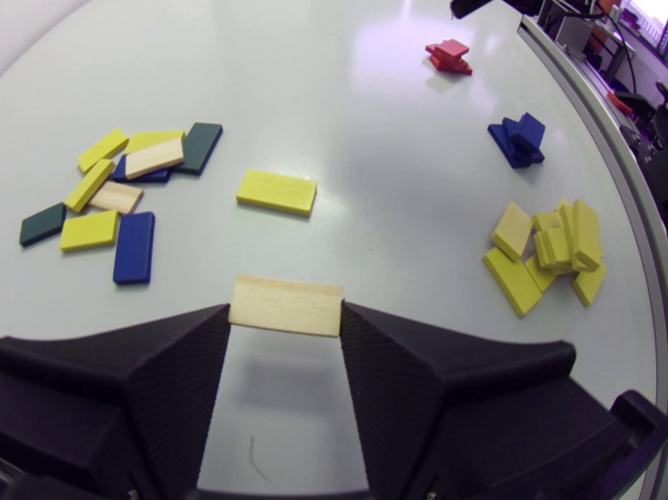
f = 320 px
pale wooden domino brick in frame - YES
